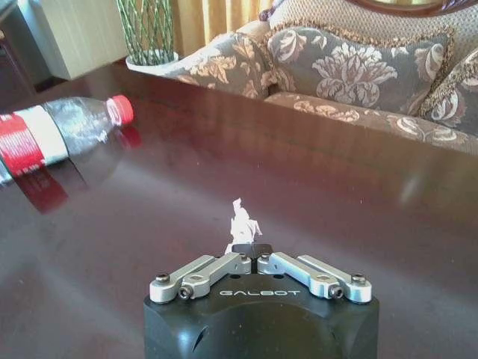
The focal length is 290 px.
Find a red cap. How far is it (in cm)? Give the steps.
Pixel: (120, 108)
Opposite edges: (115, 96), (126, 124)
Apparent span = sqrt((126 - 115)^2 + (124 - 96)^2) = 30 px
True span: about 3.6 cm
Distance from the camera = focal length * true span / apparent span = 290 * 3.6 / 30 = 34.8 cm
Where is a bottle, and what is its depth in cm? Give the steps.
Pixel: (48, 132)
Opposite edges: (50, 103), (70, 156)
Apparent span = sqrt((70 - 50)^2 + (156 - 103)^2) = 57 px
True span: about 6.0 cm
Distance from the camera = focal length * true span / apparent span = 290 * 6.0 / 57 = 30.5 cm
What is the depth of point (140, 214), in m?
0.273
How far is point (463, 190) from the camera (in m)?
0.280
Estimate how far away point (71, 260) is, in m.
0.239
